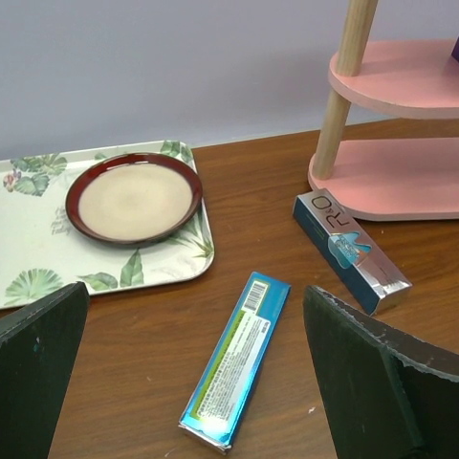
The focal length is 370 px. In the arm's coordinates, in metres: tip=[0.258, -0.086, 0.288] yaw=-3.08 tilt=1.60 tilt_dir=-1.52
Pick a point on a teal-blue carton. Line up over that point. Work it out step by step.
Teal-blue carton: at (211, 418)
Where the gripper would land: (214, 448)
Gap right in the image ≈ -0.002 m
Gap up in the image ≈ 0.024 m
Image right, in the arm's axes = (cos(yaw), sin(yaw)) = (cos(-3.08), sin(-3.08)) = (-0.998, -0.062)
Image up, in the arm's axes = (-sin(yaw), cos(yaw)) = (0.062, -0.998)
Move = gap right · image right + gap up · image up = -0.002 · (-0.998, -0.062) + 0.024 · (0.062, -0.998) = (0.003, -0.024) m
Target = tip + move = (0.258, -0.086) + (0.003, -0.024) = (0.261, -0.110) m
Length of the move = √(0.003² + (-0.024)²) = 0.024 m
Lined up before the move (within 0.02 m)? 0.024 ≥ 0.02, so no
